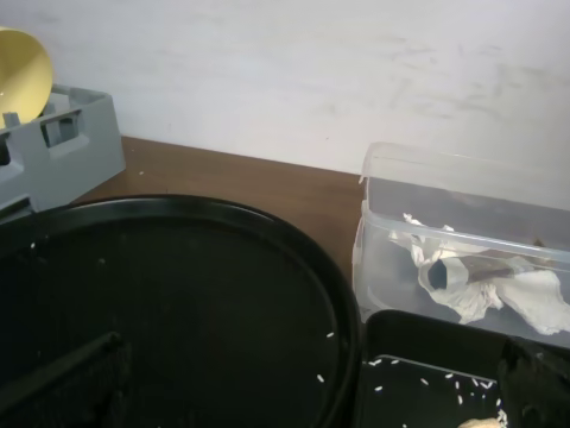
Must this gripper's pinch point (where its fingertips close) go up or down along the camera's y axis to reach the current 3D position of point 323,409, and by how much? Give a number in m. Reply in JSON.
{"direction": "down", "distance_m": 0.093}

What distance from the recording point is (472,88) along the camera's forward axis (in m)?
0.484

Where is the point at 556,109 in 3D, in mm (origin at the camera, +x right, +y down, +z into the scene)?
(350, -134, 469)

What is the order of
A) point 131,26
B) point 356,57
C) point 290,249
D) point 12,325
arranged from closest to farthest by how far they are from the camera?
1. point 12,325
2. point 290,249
3. point 356,57
4. point 131,26

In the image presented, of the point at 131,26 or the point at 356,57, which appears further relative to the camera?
the point at 131,26

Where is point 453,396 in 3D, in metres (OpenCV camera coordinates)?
(0.123, 0.134, 0.273)

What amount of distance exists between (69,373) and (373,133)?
1.715ft

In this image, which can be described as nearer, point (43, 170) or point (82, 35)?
point (43, 170)

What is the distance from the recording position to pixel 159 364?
0.930 ft

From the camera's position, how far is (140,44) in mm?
593

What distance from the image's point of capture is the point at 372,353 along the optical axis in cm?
29.7

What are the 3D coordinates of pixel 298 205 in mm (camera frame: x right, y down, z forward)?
(19, -12, 508)

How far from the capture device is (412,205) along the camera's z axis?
0.460 meters

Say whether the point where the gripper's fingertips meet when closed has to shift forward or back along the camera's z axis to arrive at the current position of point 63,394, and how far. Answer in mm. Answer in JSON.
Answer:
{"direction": "back", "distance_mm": 20}

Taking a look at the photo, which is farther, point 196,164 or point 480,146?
point 196,164

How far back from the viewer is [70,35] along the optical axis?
0.617 m

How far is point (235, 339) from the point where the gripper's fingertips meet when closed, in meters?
0.225

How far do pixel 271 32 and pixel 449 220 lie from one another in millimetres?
343

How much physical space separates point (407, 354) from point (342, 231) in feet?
0.618

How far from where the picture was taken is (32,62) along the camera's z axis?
0.442 metres

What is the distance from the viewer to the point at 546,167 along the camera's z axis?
0.503 m

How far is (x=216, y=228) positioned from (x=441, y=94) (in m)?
0.339

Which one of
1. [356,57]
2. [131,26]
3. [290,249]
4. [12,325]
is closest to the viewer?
[12,325]

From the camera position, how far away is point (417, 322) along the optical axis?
28.3cm

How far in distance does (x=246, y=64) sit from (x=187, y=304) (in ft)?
1.213

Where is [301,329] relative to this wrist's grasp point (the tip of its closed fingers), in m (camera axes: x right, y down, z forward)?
(0.007, 0.060, 0.222)

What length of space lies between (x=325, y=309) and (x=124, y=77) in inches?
20.02
